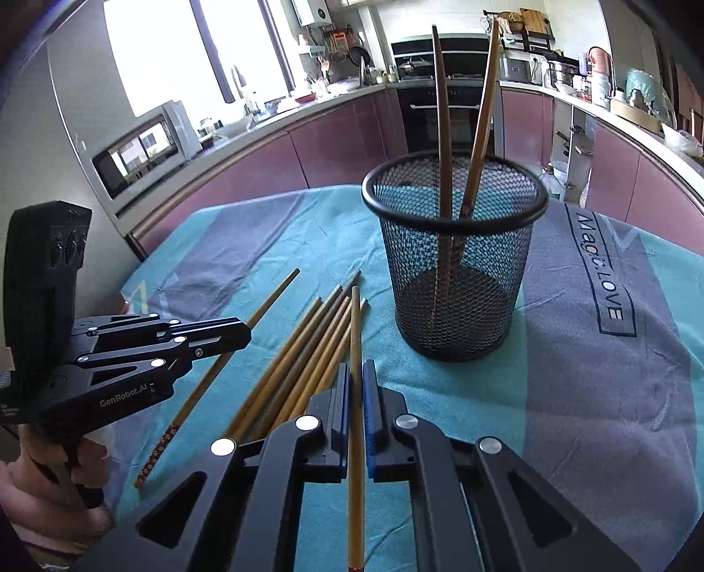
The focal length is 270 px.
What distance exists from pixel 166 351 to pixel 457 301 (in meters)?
0.15

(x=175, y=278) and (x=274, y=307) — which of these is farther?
(x=175, y=278)

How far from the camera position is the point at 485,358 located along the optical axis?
148mm

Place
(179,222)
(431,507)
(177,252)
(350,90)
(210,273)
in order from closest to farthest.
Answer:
(431,507) < (210,273) < (177,252) < (179,222) < (350,90)

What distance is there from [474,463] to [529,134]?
237.5 centimetres

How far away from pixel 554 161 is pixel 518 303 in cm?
187.3

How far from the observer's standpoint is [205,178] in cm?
63.0

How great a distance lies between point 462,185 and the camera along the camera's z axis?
137mm

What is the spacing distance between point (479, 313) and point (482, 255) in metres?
0.04

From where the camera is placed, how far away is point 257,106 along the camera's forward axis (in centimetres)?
119.6

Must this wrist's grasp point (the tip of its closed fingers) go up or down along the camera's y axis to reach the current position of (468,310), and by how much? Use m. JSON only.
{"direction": "up", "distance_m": 0.034}

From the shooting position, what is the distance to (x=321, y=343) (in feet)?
0.59

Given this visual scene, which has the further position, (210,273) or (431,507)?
(210,273)

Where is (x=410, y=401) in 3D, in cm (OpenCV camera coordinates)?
(3.2, 5.4, 14.3)

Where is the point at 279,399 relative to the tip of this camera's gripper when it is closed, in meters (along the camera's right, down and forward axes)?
(-0.048, 0.023, 0.028)

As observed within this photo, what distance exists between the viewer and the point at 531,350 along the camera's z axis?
14.2cm

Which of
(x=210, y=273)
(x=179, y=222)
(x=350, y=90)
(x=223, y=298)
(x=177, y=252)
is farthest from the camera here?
(x=350, y=90)

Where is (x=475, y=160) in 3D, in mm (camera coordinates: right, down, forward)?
(68, -80, 124)

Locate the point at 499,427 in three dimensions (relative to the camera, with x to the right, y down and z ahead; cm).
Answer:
(7.8, 6.6, 11.9)

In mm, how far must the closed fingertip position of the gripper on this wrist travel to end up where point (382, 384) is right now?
31

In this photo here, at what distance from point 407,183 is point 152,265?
0.43 m

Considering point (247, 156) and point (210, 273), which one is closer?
point (210, 273)

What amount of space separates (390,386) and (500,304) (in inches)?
3.04

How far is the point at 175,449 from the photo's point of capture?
147mm

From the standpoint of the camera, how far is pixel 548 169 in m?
1.12

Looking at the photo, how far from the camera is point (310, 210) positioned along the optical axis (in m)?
0.32

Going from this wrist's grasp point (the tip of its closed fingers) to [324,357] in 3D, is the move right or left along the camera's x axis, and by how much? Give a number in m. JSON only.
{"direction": "left", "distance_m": 0.020}
